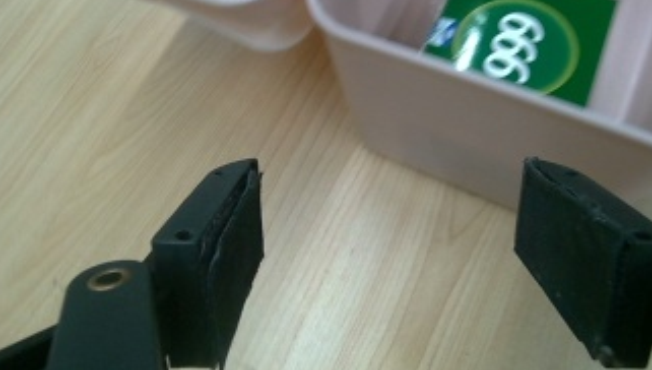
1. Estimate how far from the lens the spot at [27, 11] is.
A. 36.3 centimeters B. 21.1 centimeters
A
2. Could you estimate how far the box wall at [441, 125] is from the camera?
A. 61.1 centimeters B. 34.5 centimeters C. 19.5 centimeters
C
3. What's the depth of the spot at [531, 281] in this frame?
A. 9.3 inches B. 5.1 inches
A
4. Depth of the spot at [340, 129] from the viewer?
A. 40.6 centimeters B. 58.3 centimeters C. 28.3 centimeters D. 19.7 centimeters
C
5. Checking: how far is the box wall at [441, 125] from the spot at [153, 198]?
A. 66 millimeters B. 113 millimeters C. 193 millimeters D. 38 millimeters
C
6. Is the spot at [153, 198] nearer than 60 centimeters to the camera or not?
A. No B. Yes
B
